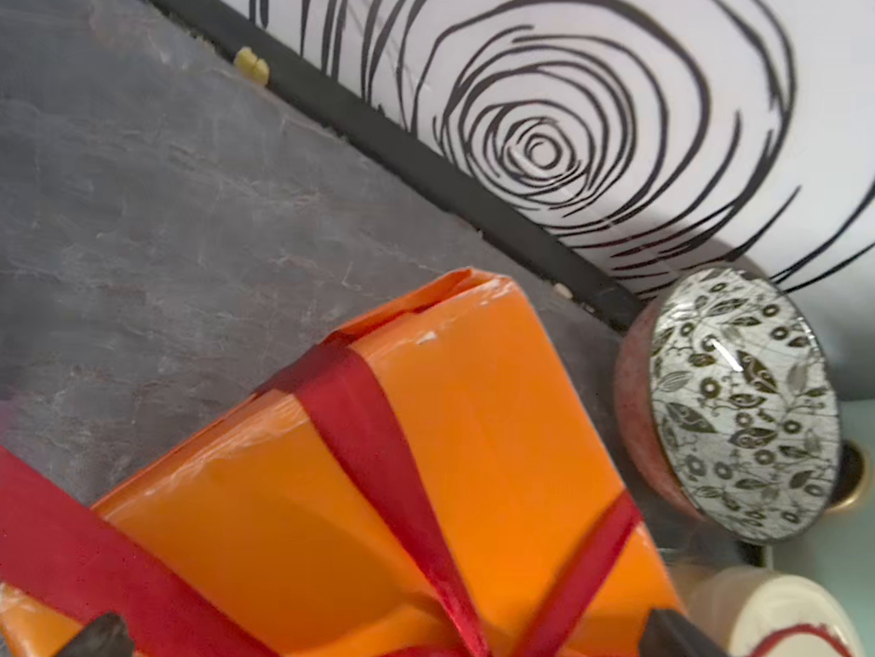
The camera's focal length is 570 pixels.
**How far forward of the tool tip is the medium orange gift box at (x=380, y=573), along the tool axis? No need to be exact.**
3 centimetres

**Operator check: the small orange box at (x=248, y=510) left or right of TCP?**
left

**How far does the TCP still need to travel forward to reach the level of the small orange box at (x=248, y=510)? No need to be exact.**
3 centimetres

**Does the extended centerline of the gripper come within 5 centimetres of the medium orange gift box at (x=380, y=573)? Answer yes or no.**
yes

